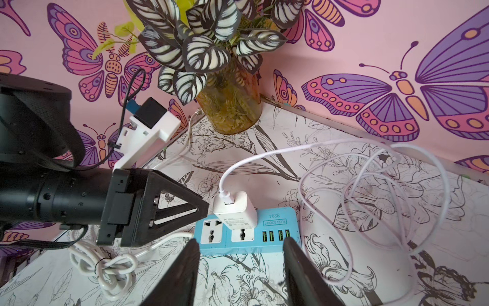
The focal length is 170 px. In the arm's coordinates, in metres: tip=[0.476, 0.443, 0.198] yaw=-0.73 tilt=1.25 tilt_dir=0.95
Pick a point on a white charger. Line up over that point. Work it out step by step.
White charger: at (236, 214)
Going straight down, the gripper lands at: (282, 295)
Error right in the image ~ -0.034 m
Error up in the image ~ 0.065 m
Image right, in the arm's axes = (cos(yaw), sin(yaw)) = (cos(-0.73), sin(-0.73)) = (0.745, -0.667)
Image up, in the arm's axes = (-sin(yaw), cos(yaw)) = (0.667, 0.745)
Move = error right * image right + error up * image up = -0.034 * (0.745, -0.667) + 0.065 * (0.667, 0.745) = (0.018, 0.071) m
Target = tip + move = (0.476, 0.443) + (0.018, 0.071) = (0.494, 0.514) m
Distance to move = sqrt(0.018**2 + 0.071**2) = 0.073 m
Already lined up (within 0.02 m)? 0.073 >= 0.02, so no
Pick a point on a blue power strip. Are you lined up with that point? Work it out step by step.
Blue power strip: at (219, 240)
Going straight down, the gripper lands at: (282, 295)
Error right in the image ~ -0.078 m
Error up in the image ~ 0.057 m
Image right, in the arm's axes = (cos(yaw), sin(yaw)) = (cos(-0.73), sin(-0.73)) = (0.745, -0.667)
Image up, in the arm's axes = (-sin(yaw), cos(yaw)) = (0.667, 0.745)
Move = error right * image right + error up * image up = -0.078 * (0.745, -0.667) + 0.057 * (0.667, 0.745) = (-0.020, 0.094) m
Target = tip + move = (0.476, 0.443) + (-0.020, 0.094) = (0.456, 0.537) m
Distance to move = sqrt((-0.020)**2 + 0.094**2) = 0.096 m
Lined up (within 0.02 m)? 0.096 >= 0.02, so no
